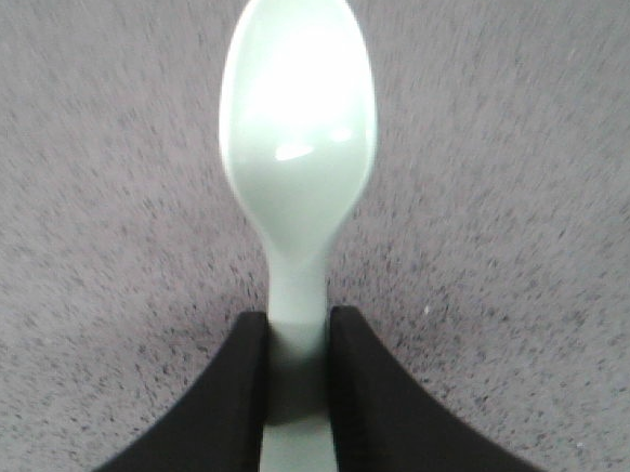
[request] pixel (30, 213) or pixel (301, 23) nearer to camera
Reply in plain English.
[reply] Comparing pixel (30, 213) with pixel (301, 23), the nearer to the camera is pixel (301, 23).
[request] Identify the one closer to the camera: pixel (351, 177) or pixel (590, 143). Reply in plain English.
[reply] When pixel (351, 177) and pixel (590, 143) are compared by distance to the camera, the closer is pixel (351, 177).
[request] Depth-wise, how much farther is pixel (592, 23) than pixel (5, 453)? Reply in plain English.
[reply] Relative to the camera, pixel (592, 23) is deeper than pixel (5, 453) by 9.1 cm.
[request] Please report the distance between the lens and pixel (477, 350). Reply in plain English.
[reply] The estimated depth of pixel (477, 350) from the camera is 32.3 cm.
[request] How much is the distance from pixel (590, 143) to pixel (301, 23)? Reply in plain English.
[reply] Between pixel (590, 143) and pixel (301, 23), the distance is 29.9 cm.
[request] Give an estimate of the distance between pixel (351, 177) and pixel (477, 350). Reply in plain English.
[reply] From pixel (351, 177) to pixel (477, 350) it is 23.6 cm.
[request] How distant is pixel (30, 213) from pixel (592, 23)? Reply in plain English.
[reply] distance from pixel (592, 23) to pixel (30, 213) is roughly 41.4 cm
